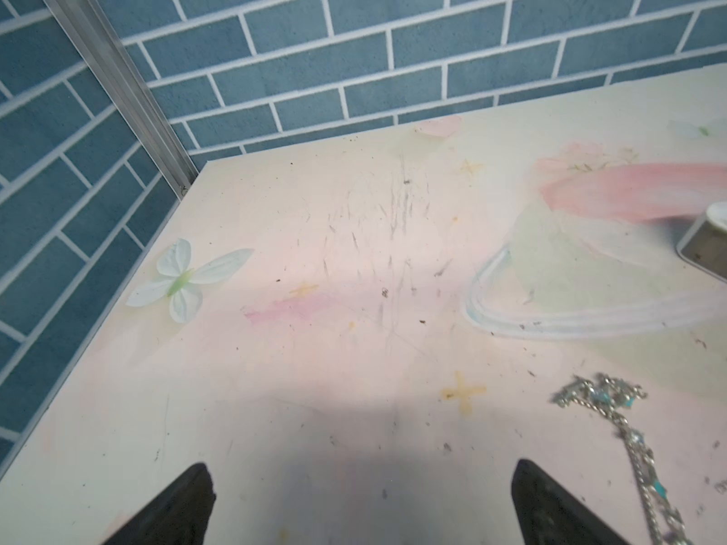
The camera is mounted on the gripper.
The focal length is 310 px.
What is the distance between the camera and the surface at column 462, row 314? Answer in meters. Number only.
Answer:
0.199
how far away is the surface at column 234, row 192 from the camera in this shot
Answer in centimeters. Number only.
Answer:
36.5
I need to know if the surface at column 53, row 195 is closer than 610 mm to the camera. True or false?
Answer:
true
